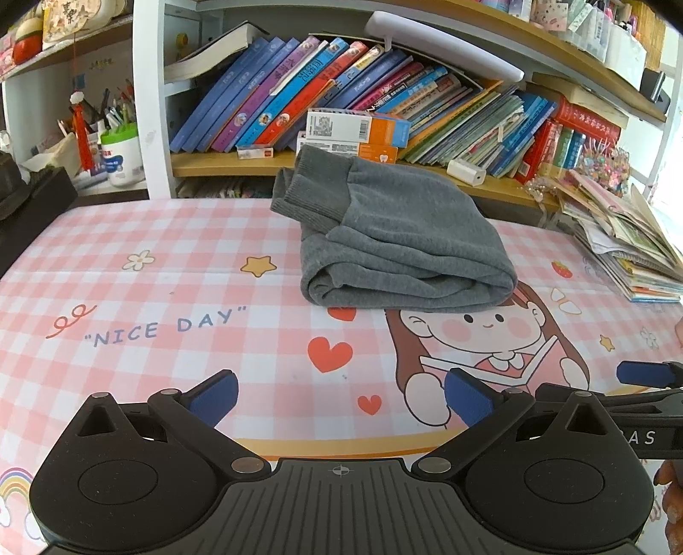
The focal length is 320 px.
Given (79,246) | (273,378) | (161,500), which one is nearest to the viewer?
(161,500)

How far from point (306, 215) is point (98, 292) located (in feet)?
0.748

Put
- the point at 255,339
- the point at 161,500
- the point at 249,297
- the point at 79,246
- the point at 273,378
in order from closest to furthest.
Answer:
the point at 161,500, the point at 273,378, the point at 255,339, the point at 249,297, the point at 79,246

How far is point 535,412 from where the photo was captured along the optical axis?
7.8 cm

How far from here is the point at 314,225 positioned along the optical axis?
0.832 ft

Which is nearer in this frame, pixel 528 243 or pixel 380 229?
pixel 380 229

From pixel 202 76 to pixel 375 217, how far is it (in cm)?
40.7

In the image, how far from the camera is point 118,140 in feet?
1.258

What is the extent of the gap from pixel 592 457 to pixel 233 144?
533mm

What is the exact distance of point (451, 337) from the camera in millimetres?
266

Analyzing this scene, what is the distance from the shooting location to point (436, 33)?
27.6 centimetres

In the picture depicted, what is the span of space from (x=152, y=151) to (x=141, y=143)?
2.2 centimetres

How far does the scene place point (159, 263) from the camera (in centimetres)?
29.9

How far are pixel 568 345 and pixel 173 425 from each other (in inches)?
13.51

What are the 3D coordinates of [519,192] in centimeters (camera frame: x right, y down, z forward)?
(30.8, -17.9, 47.7)

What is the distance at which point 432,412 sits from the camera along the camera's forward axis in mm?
209

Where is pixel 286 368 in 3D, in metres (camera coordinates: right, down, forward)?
(-0.041, 0.053, 0.226)

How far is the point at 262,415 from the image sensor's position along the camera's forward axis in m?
0.196

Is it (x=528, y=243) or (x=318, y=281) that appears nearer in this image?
(x=318, y=281)

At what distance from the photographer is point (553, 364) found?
0.250 meters

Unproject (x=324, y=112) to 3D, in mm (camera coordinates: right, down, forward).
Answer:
(-25, -248, 383)

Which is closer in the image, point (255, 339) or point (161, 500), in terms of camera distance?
point (161, 500)

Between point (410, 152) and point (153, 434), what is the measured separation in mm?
519
